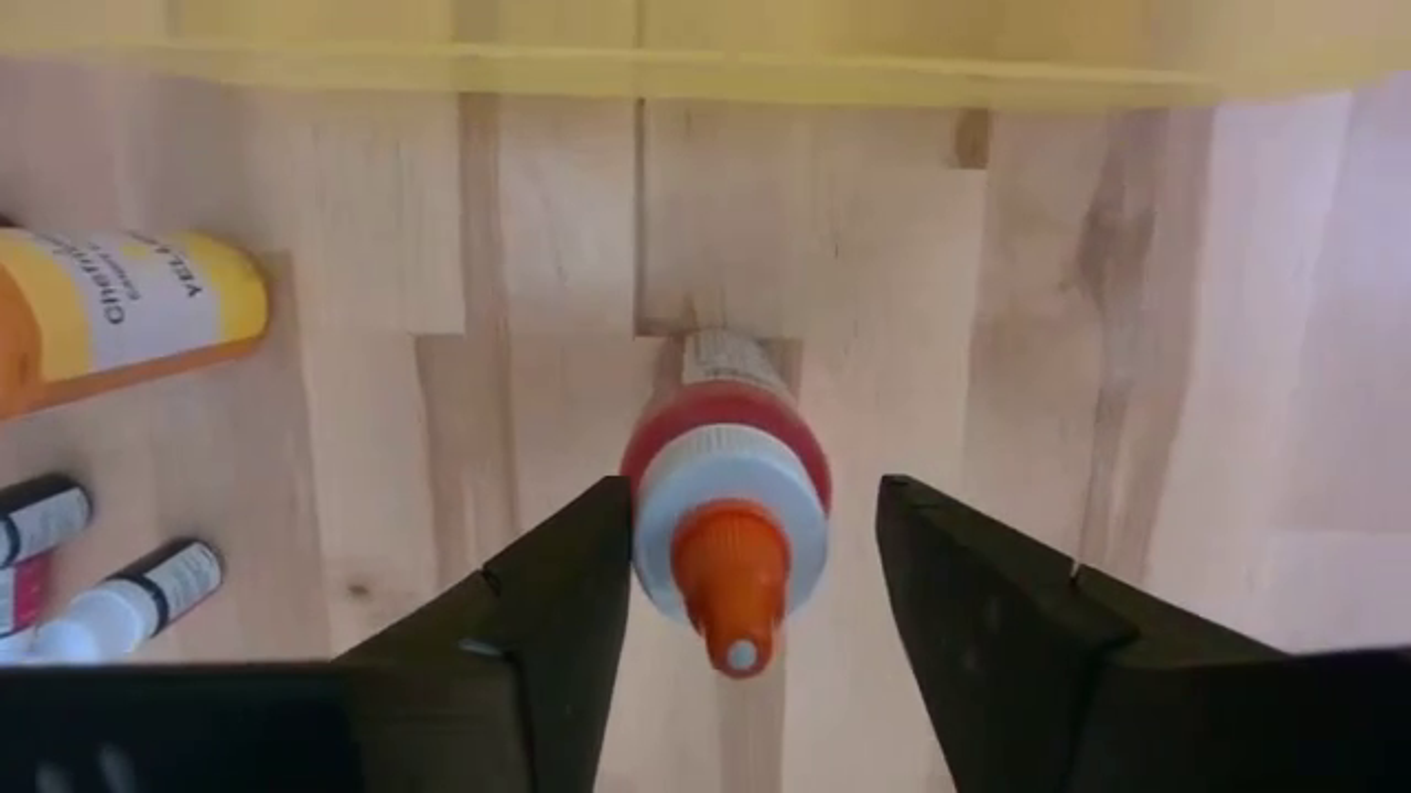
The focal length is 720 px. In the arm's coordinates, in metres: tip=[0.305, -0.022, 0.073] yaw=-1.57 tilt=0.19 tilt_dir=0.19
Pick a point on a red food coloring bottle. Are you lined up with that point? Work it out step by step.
Red food coloring bottle: pixel (724, 494)
Where the gripper would land: (768, 514)
Offset right in the picture: about -0.007 m
Offset up in the picture: about 0.007 m
Picture right, in the arm's axes = (cos(yaw), sin(yaw)) = (cos(-1.57), sin(-1.57)) = (0.001, -1.000)
Picture up, in the arm's axes = (-sin(yaw), cos(yaw)) = (1.000, 0.001)
Move = offset right * picture right + offset up * picture up = -0.007 * (0.001, -1.000) + 0.007 * (1.000, 0.001) = (0.007, 0.007) m
Goal = tip + move = (0.305, -0.022) + (0.007, 0.007) = (0.312, -0.015) m
Length of the move = sqrt(0.007^2 + 0.007^2) = 0.010 m
Lined up (within 0.02 m)? 0.010 < 0.02, so yes
